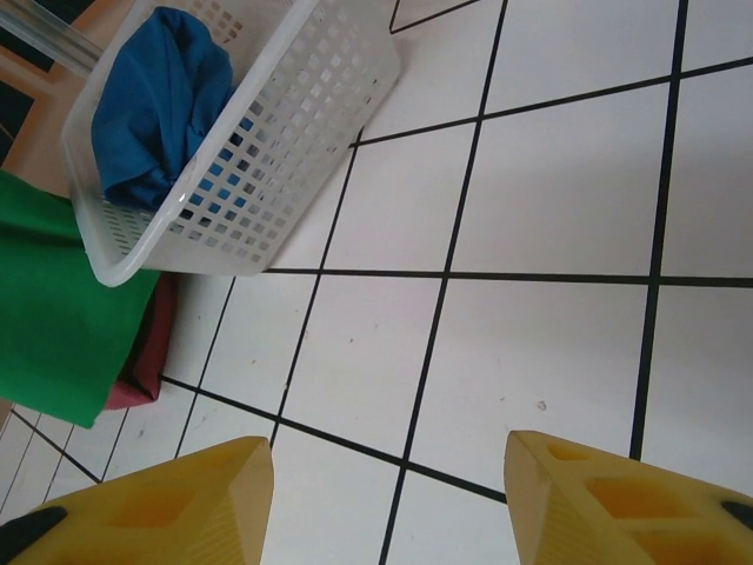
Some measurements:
Question: Which side of the fingers is the blue cloth at (168, 88) on, and how far over?
[1] right by 173 millimeters
[2] left by 173 millimeters
Answer: [2]

Question: Is the white basket at (314, 61) less than 300 millimeters from where the fingers end?
[1] No
[2] Yes
Answer: [2]

Question: How far in front of the end effector tip, along its axis, is the blue cloth at (168, 88)?
[1] 155 millimeters
[2] 341 millimeters
[3] 230 millimeters
Answer: [2]

Question: Which direction, up or down in its own view, must the hand go to point right at the blue cloth at (168, 88)?
[1] up
[2] down
Answer: [1]

